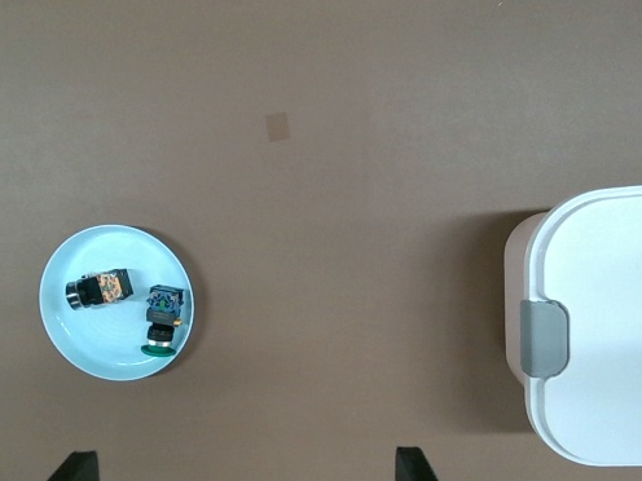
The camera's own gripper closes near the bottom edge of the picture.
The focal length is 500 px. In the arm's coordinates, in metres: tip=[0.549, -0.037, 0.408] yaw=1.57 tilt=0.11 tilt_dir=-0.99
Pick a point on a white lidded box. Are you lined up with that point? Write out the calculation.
White lidded box: pixel (616, 329)
Going straight down, the gripper lands at: (305, 270)
Error right in the image ≈ 0.260 m
Error up in the image ≈ -0.026 m
Image right, in the arm's axes = (cos(yaw), sin(yaw)) = (cos(1.57), sin(1.57)) = (0.001, 1.000)
Image up, in the arm's axes = (-sin(yaw), cos(yaw)) = (-1.000, 0.001)
Move = error right * image right + error up * image up = 0.260 * (0.001, 1.000) + (-0.026) * (-1.000, 0.001) = (0.026, 0.260) m
Target = tip + move = (0.549, -0.037) + (0.026, 0.260) = (0.575, 0.223) m
Distance to move = sqrt(0.026^2 + 0.260^2) = 0.261 m
Lined up (within 0.02 m)? 0.261 >= 0.02, so no
